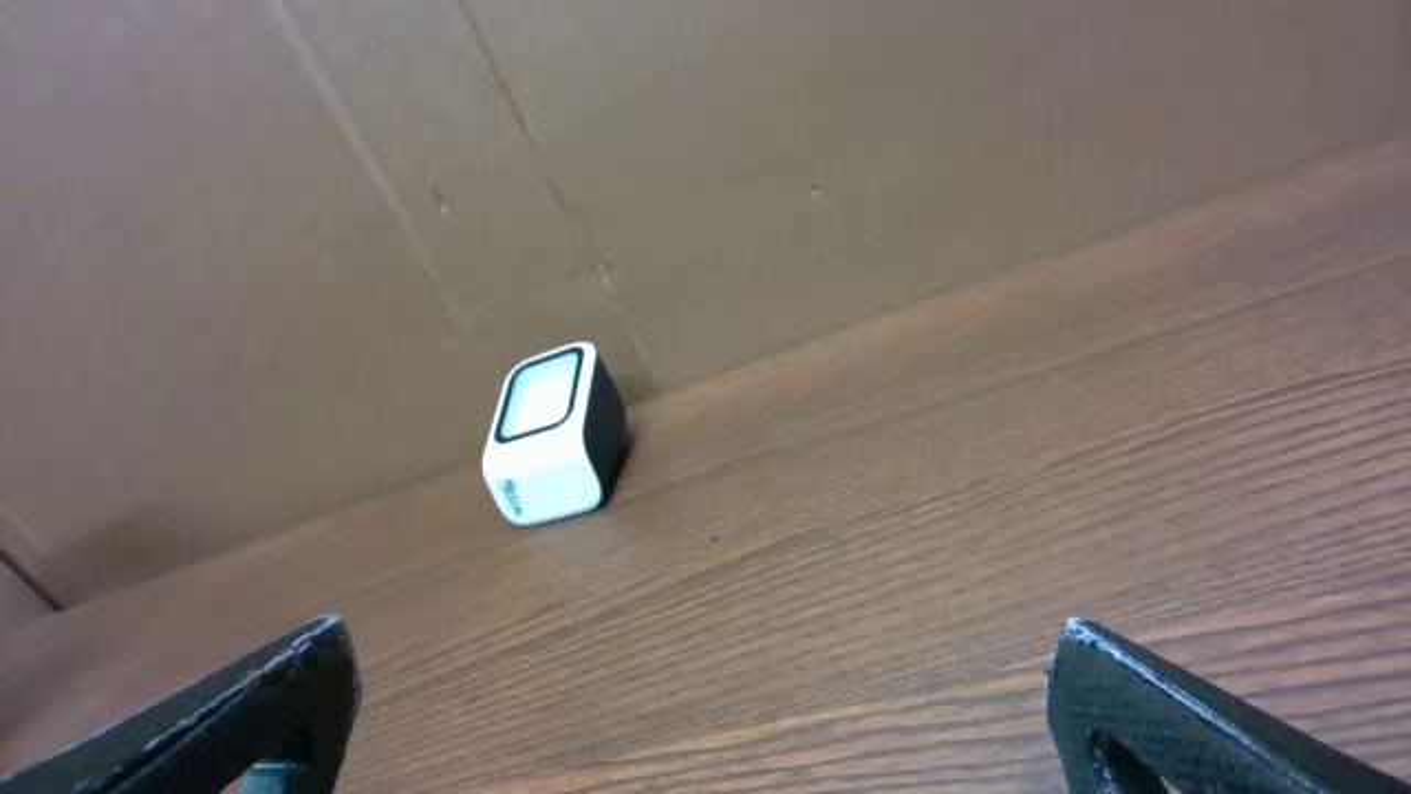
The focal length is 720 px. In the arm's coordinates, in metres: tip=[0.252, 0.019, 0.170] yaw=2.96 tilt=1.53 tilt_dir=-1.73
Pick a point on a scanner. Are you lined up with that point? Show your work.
Scanner: pixel (552, 433)
Going straight down, the gripper lands: below the picture
Gap right in the picture ≈ -0.175 m
Gap up in the picture ≈ 0.380 m
Picture right, in the arm's axes = (cos(yaw), sin(yaw)) = (cos(2.96), sin(2.96)) = (-0.984, 0.181)
Picture up, in the arm's axes = (-sin(yaw), cos(yaw)) = (-0.181, -0.984)
Move = gap right × picture right + gap up × picture up = -0.175 × (-0.984, 0.181) + 0.380 × (-0.181, -0.984) = (0.103, -0.406) m
Goal = tip + move = (0.252, 0.019) + (0.103, -0.406) = (0.355, -0.387) m
Length of the move = √(0.103² + (-0.406)²) = 0.419 m
Lined up (within 0.02 m)? 0.419 ≥ 0.02, so no
